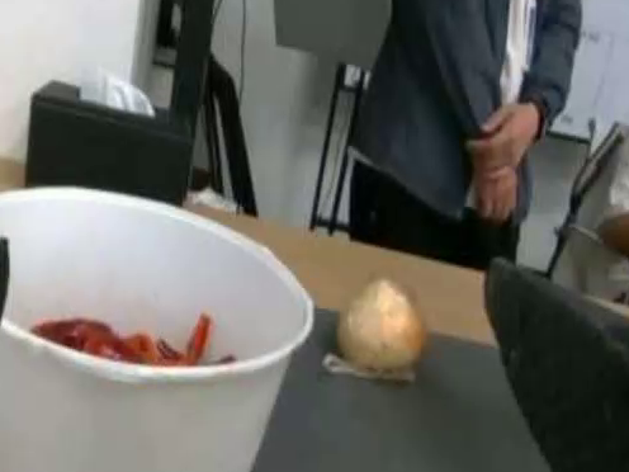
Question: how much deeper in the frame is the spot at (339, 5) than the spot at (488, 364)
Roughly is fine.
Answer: 1.3 m

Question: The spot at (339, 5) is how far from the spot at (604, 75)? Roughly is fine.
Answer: 1.8 m

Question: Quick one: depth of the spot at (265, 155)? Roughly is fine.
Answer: 3.1 m

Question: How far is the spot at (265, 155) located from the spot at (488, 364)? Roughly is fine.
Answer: 2.5 m

